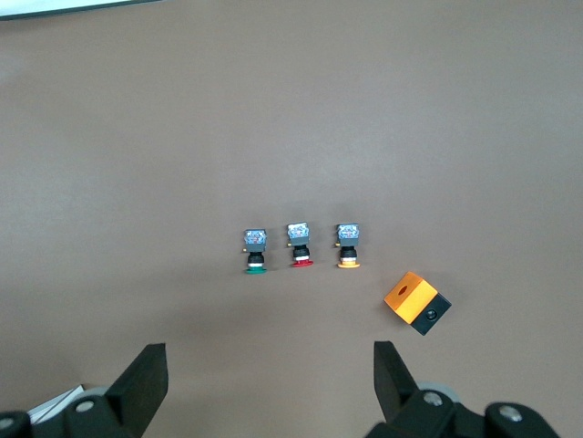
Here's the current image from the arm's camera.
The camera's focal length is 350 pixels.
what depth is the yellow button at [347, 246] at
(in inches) Maybe 24 in.
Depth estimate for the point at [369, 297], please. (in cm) 66 cm from the camera.
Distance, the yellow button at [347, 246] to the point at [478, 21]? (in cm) The distance is about 46 cm.
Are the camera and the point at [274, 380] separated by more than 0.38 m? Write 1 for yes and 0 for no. 1
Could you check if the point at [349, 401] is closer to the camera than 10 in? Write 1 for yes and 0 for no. 0
